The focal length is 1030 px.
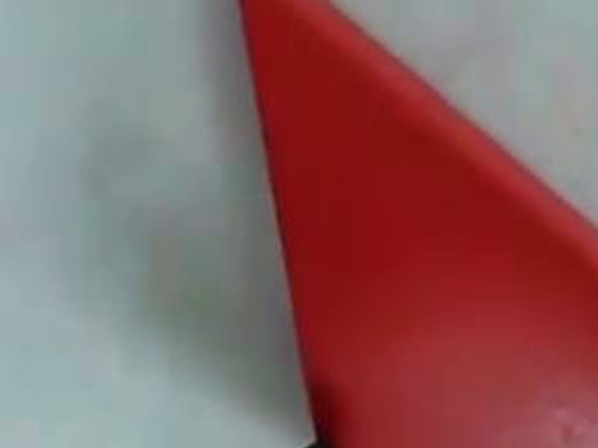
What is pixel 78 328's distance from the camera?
0.12m

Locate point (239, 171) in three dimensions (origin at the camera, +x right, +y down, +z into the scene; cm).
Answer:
(-0.6, -0.6, 11.3)

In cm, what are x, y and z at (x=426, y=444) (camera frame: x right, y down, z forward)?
(1.5, 2.5, 11.5)

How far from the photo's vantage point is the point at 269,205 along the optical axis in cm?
11.4

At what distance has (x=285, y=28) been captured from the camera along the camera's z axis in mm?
103

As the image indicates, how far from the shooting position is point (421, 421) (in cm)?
11.4

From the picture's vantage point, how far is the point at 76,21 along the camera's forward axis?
109mm

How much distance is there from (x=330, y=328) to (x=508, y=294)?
2.0 centimetres

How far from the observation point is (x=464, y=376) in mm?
111

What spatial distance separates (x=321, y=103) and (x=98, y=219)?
0.03m

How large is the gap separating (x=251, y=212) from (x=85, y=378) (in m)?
0.03

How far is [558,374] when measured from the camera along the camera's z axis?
109mm

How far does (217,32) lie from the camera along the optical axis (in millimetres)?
108

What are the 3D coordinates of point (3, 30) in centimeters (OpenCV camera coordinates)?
(-3.0, -1.9, 11.0)

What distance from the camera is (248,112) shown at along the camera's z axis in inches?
4.36

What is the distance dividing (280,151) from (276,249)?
1.3 cm
